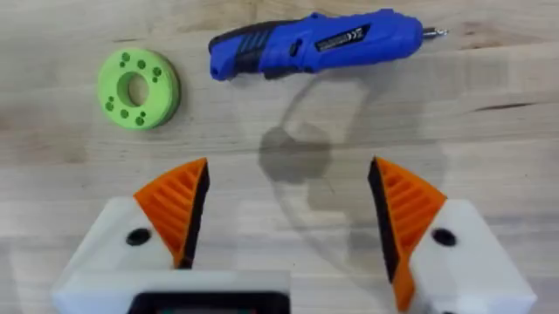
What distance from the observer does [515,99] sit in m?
0.31

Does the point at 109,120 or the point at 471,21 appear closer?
the point at 471,21

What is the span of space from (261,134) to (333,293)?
0.655 feet

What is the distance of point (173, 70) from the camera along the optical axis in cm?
35.7

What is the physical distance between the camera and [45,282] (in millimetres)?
422

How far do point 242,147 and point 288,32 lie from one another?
5.24 inches

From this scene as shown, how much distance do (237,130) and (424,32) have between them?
21.6cm

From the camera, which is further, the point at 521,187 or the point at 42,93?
the point at 42,93

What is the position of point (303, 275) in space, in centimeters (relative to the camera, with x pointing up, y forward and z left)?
(-14.2, 36.9, -2.3)

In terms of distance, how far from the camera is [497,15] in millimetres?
305

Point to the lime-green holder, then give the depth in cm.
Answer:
(137,78), 36.1 cm

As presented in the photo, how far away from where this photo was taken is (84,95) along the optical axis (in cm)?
37.7

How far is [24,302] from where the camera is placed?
43.1 cm

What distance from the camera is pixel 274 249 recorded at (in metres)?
0.37

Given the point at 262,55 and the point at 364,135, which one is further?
the point at 364,135

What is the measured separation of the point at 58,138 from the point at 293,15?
0.32m

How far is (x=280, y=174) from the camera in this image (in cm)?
35.7

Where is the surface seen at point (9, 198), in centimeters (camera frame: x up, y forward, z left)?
(-6.0, 41.2, 35.4)
